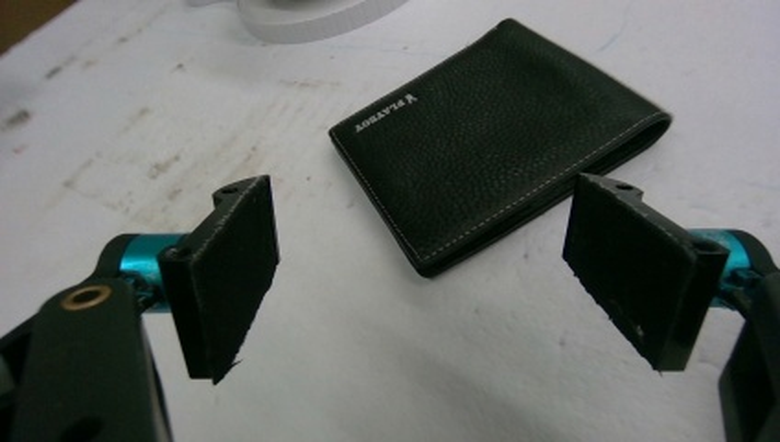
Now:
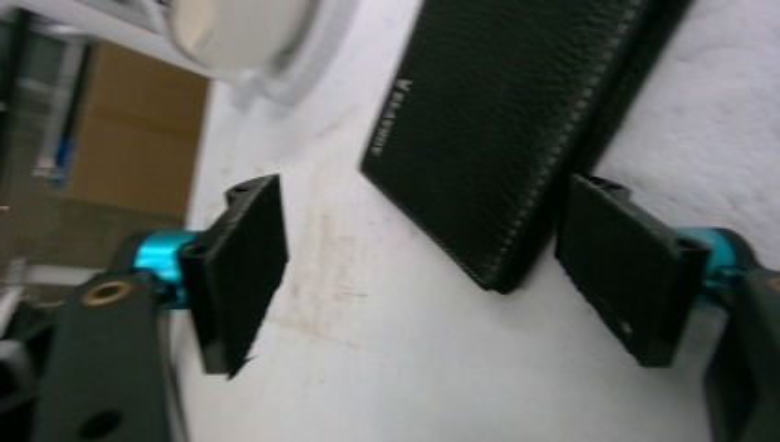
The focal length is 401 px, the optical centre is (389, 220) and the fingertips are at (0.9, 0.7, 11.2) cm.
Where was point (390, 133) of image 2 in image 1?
[378, 122]
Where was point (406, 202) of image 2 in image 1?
[372, 180]
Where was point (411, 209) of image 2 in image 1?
[374, 187]
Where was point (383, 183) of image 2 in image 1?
[353, 154]
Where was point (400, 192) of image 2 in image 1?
[369, 169]
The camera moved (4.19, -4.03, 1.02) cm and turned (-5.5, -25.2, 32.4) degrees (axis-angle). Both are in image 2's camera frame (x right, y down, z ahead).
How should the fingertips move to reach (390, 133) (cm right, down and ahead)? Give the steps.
In image 1: (378, 122)
Lens distortion: small
Corrected for the turn = (378, 122) rotated by (5.5, 25.2, -32.4) degrees = (487, 46)
Parallax in x = 487 - 390 = 97 px
Pixels from centre = 487 - 389 = 98 px
Depth = (focal length * move right - pixels from centre * move ahead) / parallax = (401 * 4.19 - 98 * 1.02) / 97 = (1680.19 - 99.96) / 97 = 1580.23 / 97 = 16.3 cm
Right of the camera = (x - centre x) * depth / focal length = (390 - 389) * 16.3 / 401 = 0.0 cm
Down from the camera = (y - centre y) * depth / focal length = (133 - 220) * 16.3 / 401 = -3.5 cm
From the fingertips = (right, down, depth) - fingertips = (0.0, -3.5, 16.3) - (0.9, 0.7, 11.2) = (-0.9, -4.2, 5.1) cm
Is that point where the fingertips would close? no
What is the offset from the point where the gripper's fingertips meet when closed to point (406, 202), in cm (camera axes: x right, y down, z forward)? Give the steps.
In image 1: (372, 180)
Lens distortion: small
Corrected for the turn = (372, 180) rotated by (5.5, 25.2, -32.4) degrees = (515, 103)
Parallax in x = 515 - 406 = 109 px
Pixels from centre = 515 - 389 = 126 px
Depth = (focal length * move right - pixels from centre * move ahead) / parallax = (401 * 4.19 - 126 * 1.02) / 109 = (1680.19 - 128.52) / 109 = 1551.67 / 109 = 14.2 cm
Right of the camera = (x - centre x) * depth / focal length = (406 - 389) * 14.2 / 401 = 0.6 cm
Down from the camera = (y - centre y) * depth / focal length = (202 - 220) * 14.2 / 401 = -0.6 cm
From the fingertips = (right, down, depth) - fingertips = (0.6, -0.6, 14.2) - (0.9, 0.7, 11.2) = (-0.3, -1.3, 3.0) cm
Is that point where the fingertips would close? no
